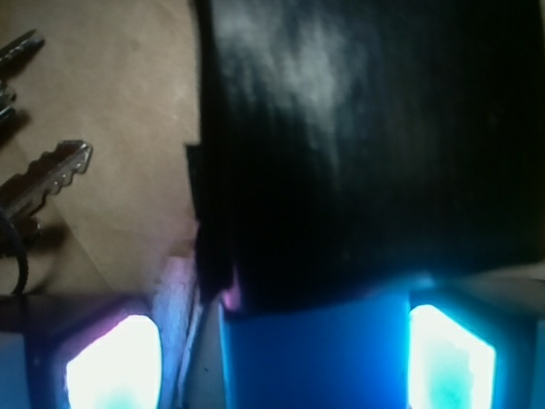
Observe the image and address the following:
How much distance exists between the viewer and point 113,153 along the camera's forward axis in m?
0.055

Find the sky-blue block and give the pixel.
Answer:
(318, 362)

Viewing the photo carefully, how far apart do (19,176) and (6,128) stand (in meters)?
0.010

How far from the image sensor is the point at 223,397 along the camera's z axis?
5.9 cm

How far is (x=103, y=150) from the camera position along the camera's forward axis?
0.180 ft

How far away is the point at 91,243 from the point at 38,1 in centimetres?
4.7

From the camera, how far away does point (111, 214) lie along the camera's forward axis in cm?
5.5

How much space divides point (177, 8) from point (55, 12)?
0.023 meters

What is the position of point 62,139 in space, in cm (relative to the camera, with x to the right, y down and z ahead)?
(-3.8, -1.2, 5.5)

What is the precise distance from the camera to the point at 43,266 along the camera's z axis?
0.181ft

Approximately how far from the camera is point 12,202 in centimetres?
5.2

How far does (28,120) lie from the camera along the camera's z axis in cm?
5.4

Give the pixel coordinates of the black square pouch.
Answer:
(366,129)

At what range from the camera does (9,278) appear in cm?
5.4

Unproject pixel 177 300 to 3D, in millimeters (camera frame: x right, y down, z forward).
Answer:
(-17, 17, 57)

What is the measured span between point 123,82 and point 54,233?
0.030 metres
